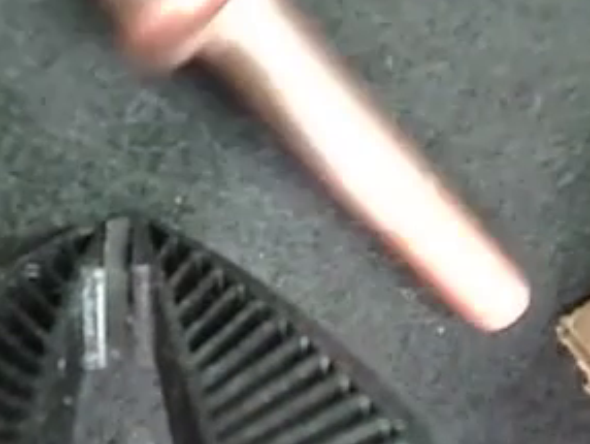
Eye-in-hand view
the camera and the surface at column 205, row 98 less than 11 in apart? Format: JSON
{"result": true}
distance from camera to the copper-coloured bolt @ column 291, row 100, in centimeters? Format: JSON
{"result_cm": 11.8}
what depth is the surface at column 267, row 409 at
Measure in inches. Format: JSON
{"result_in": 3.9}
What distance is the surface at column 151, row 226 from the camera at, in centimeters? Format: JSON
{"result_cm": 12.9}
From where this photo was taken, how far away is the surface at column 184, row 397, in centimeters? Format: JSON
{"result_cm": 10.2}
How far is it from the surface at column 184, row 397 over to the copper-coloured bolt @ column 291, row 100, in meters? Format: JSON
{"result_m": 0.039}
